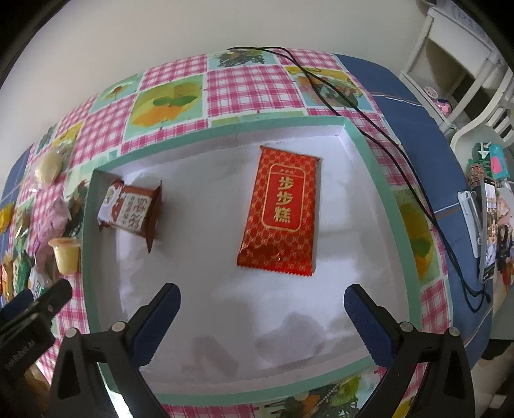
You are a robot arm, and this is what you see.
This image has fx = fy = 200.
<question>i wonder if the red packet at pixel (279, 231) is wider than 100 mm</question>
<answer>nope</answer>
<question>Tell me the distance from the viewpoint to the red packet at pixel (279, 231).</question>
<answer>Depth: 15.9 cm.</answer>
